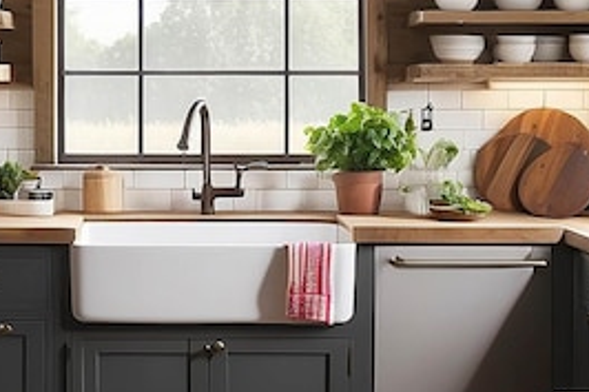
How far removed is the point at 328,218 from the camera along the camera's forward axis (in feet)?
18.6

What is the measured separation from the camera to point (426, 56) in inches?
232

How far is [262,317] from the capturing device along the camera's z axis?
16.5ft

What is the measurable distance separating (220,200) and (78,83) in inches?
27.9

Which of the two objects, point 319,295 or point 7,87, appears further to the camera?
point 7,87

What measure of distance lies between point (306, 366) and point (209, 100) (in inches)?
52.3

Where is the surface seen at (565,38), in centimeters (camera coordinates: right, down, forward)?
(102, -59, 586)

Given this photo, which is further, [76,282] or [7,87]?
[7,87]

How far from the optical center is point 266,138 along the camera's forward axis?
236 inches

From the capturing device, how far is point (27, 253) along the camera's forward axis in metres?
5.05

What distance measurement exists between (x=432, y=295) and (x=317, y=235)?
667 millimetres

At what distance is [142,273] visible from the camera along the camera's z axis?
4.98 metres

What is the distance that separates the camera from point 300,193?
19.4 ft

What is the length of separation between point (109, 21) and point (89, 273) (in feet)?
4.40

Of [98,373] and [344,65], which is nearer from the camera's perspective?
[98,373]

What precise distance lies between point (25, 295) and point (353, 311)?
3.51ft

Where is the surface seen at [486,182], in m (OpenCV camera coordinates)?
(0.72, -0.05, 5.89)

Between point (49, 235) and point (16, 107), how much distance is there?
104 centimetres

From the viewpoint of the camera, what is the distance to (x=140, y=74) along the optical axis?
5966 millimetres

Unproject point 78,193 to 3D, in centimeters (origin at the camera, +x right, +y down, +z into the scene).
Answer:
(-82, -1, 589)

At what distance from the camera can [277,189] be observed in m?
5.91
